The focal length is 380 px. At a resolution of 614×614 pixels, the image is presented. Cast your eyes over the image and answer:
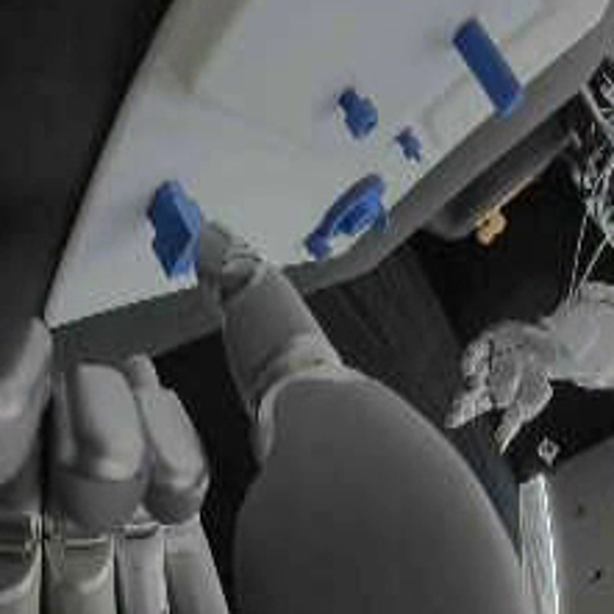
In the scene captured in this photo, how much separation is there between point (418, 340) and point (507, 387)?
1.722m

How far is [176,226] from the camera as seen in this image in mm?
139

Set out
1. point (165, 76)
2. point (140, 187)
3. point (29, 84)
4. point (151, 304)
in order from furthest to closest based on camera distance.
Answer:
1. point (151, 304)
2. point (140, 187)
3. point (165, 76)
4. point (29, 84)

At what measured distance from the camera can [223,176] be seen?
0.169 meters

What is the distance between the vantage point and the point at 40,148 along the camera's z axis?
93 mm

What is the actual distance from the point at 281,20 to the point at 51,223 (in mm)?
96

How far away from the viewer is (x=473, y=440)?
2139 mm

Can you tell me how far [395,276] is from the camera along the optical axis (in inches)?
89.72

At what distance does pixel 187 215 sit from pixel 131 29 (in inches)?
2.43

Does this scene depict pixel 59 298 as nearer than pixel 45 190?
No

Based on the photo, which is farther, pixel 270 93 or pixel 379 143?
pixel 379 143

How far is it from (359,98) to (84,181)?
0.115 m

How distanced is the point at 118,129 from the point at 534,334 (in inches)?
19.92

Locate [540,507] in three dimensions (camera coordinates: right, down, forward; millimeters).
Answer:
(1797, 1056, 2380)

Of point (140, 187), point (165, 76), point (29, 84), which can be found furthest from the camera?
point (140, 187)

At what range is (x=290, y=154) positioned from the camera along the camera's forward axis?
19.4 cm

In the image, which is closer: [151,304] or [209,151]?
[209,151]

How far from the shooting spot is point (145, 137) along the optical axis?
0.385 ft

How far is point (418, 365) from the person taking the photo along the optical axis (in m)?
1.971

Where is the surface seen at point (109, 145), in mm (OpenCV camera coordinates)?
(-61, -45, 110)

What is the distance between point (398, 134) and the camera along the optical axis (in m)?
0.269

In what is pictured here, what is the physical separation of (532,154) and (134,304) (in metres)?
1.509

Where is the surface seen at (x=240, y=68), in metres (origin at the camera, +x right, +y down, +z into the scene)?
(-0.018, -0.062, 0.113)
